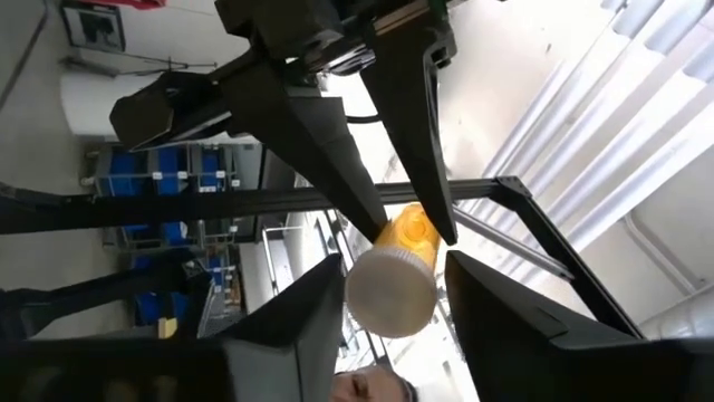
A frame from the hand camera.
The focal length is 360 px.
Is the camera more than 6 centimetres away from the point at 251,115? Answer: yes
